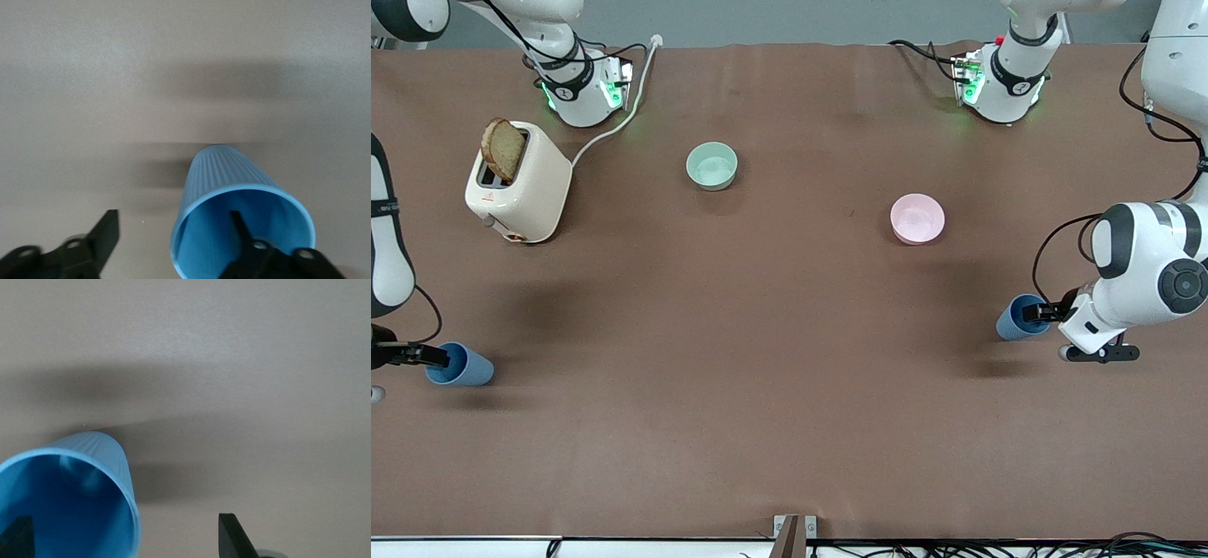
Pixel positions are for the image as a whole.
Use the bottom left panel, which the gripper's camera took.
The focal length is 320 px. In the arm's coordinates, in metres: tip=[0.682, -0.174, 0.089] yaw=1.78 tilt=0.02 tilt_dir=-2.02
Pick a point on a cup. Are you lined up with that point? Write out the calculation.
Cup: pixel (59, 521)
Going straight down, the gripper lands at: (134, 464)
Offset right in the picture ≈ -0.051 m
Offset up in the picture ≈ -0.026 m
Picture right, in the arm's axes = (cos(yaw), sin(yaw)) = (cos(1.78), sin(1.78)) = (-0.208, 0.978)
Picture up, in the arm's axes = (-sin(yaw), cos(yaw)) = (-0.978, -0.208)
Move = offset right · picture right + offset up · picture up = -0.051 · (-0.208, 0.978) + (-0.026) · (-0.978, -0.208) = (0.036, -0.044) m
Goal = tip + move = (0.682, -0.174) + (0.036, -0.044) = (0.718, -0.218) m
Length of the move = √(0.036² + (-0.044)²) = 0.057 m
Lined up (within 0.02 m)? 0.057 ≥ 0.02, so no
